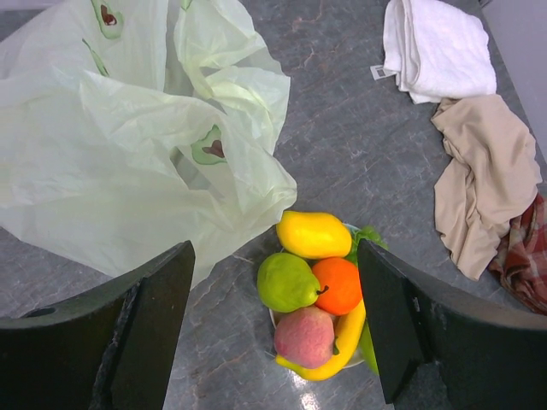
Measured along the camera's axes, the move that sends the yellow mango at (314, 234) to where the orange at (339, 284) is comes to 32 millimeters right, 63 millimeters down and 9 millimeters back.
Sliding the curved banana over to the orange at (339, 284) would move it in the image in this vertical direction: up.
The way the curved banana must go, vertically in the frame, to land at the green pear is up.
